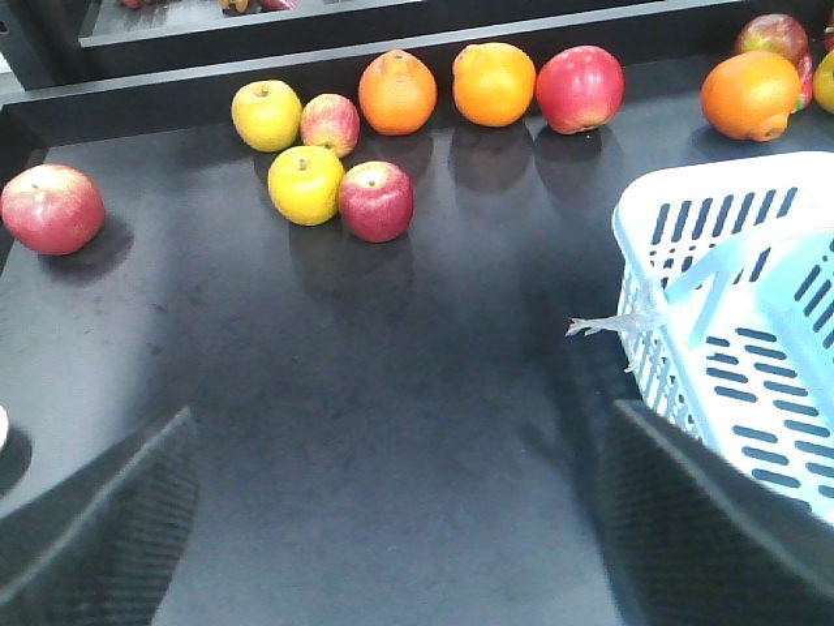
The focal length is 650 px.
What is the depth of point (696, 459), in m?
0.095
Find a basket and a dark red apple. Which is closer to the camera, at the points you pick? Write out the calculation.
Basket: pixel (743, 322), depth ≈ 55.4 cm
Dark red apple: pixel (374, 189), depth ≈ 61.1 cm
Depths: 55.4 < 61.1
Answer: basket
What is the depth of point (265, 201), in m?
0.708
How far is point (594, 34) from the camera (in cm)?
76.8
